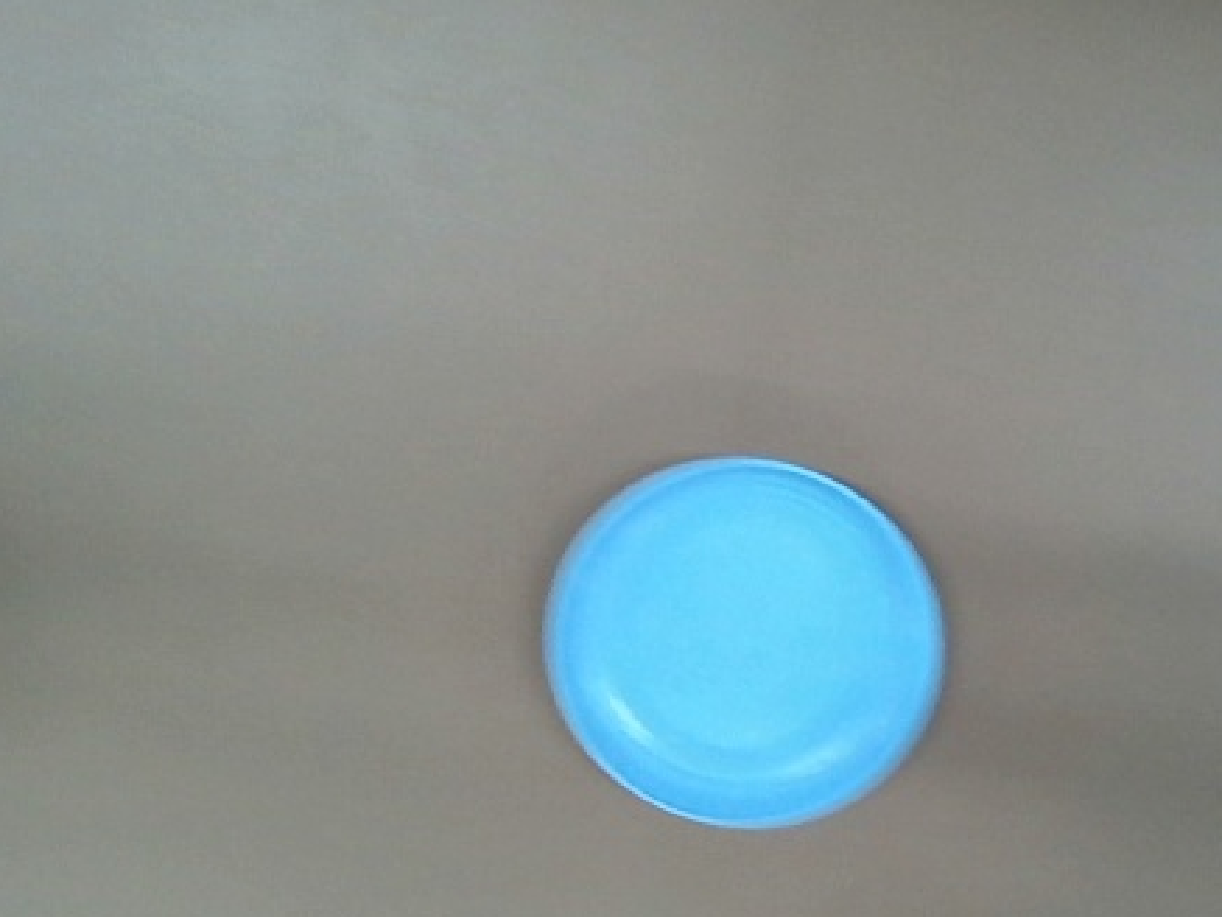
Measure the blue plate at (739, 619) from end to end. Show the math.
Physical size: about 20.5 cm
Edges: (546, 643), (943, 643)
Size in pixels = 943 - 546 = 397 px
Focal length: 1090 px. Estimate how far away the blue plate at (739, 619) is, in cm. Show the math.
Distance = focal length * physical size / size in pixels = 1090 * 20.5 / 397 = 56.3 cm
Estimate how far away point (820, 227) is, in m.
0.529
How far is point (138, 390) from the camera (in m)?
0.561
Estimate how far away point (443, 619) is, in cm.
58.5
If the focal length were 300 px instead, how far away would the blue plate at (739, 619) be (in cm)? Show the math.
Distance = focal length * physical size / size in pixels = 300 * 20.5 / 397 = 15.5 cm
